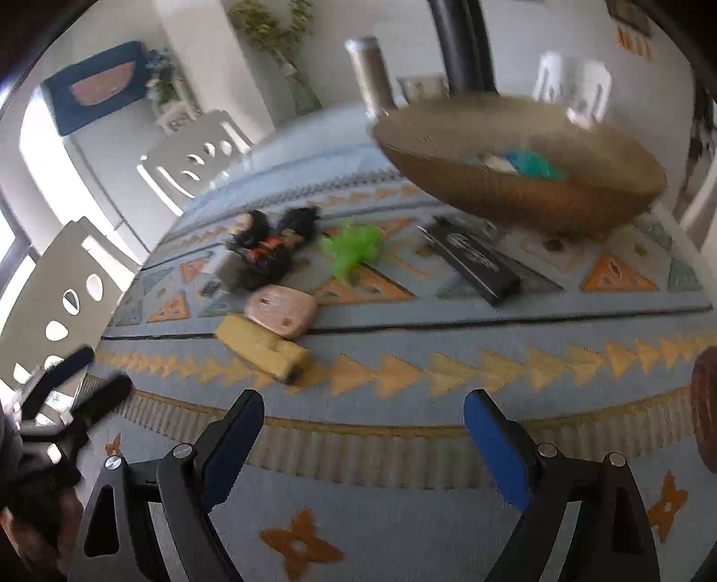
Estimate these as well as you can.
- depth reading for the surface at column 318, row 340: 17 cm
- deeper of the surface at column 519, row 143 and the surface at column 349, row 394: the surface at column 519, row 143
- nearest pick (the surface at column 419, row 102, the surface at column 269, row 504): the surface at column 269, row 504
- the surface at column 548, row 255 range from camera: 16 cm
- lens-to-surface at column 513, row 400 distance: 11 cm
